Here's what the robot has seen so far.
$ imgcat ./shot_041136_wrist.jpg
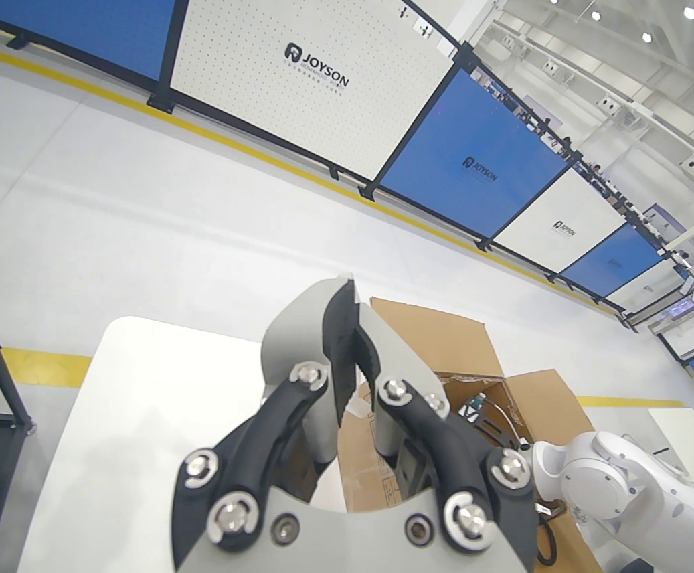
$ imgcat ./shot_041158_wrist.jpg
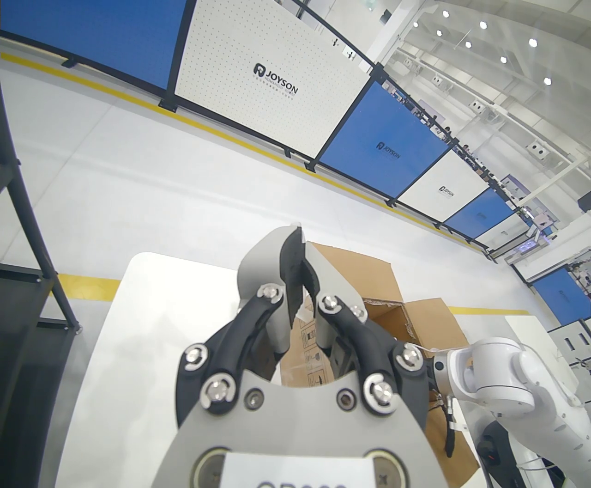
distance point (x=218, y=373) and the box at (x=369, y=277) roughly 0.53 meters
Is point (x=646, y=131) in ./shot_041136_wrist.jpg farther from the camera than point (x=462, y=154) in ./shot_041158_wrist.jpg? yes
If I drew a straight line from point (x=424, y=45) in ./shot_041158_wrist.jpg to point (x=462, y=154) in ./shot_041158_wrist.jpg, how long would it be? roughly 3.94 meters
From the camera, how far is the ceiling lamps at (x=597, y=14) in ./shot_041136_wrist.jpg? roughly 4.15 meters
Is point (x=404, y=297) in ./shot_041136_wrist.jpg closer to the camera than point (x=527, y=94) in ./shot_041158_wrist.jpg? yes
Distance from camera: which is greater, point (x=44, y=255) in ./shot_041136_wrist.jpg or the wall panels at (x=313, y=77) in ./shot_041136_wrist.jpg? the wall panels at (x=313, y=77) in ./shot_041136_wrist.jpg
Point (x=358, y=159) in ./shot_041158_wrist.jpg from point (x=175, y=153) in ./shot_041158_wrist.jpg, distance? roughly 1.89 meters
